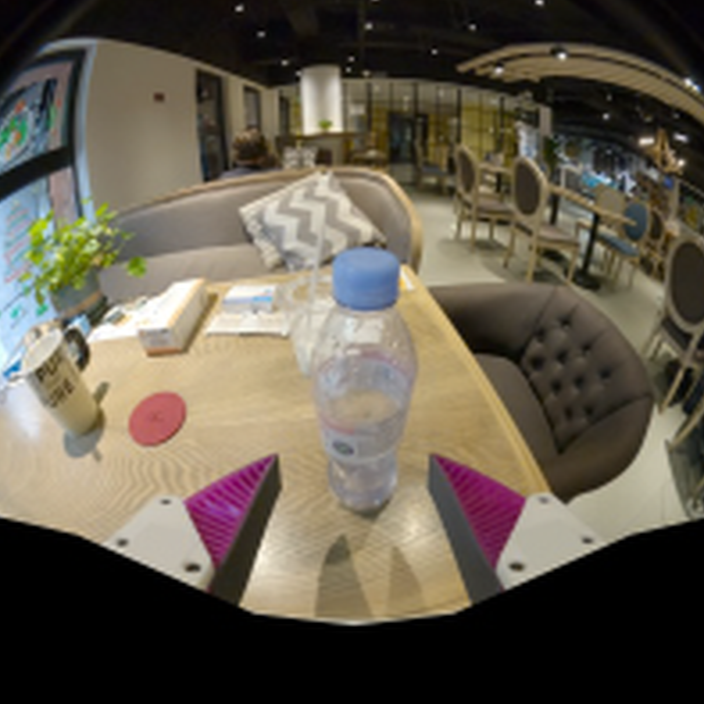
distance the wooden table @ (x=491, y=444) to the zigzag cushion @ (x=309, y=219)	1113 mm
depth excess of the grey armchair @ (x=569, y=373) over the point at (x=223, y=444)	297 mm
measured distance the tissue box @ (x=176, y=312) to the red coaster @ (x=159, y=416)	178 mm
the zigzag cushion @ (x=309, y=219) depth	1166 mm
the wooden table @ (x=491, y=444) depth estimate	308 mm
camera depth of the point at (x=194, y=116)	2336 mm
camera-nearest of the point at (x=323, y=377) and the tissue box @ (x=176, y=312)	the point at (x=323, y=377)
